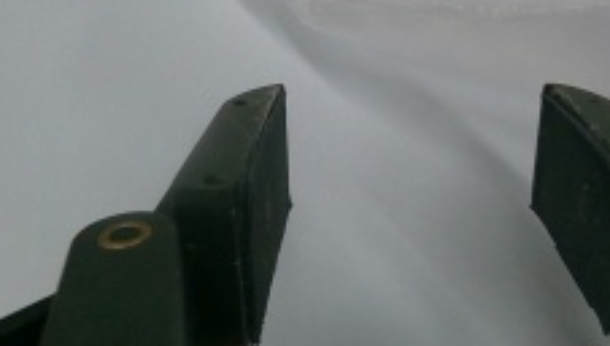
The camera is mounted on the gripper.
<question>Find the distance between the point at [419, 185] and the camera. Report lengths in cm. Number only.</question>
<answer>13.1</answer>
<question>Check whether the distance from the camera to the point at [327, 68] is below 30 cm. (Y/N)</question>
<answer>Y</answer>
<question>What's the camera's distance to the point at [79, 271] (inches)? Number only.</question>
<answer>2.6</answer>
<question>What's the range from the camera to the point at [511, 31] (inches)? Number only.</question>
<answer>5.4</answer>
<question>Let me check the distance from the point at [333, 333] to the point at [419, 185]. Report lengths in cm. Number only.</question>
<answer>3.7</answer>
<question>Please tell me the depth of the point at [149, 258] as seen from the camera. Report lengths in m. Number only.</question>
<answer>0.066</answer>
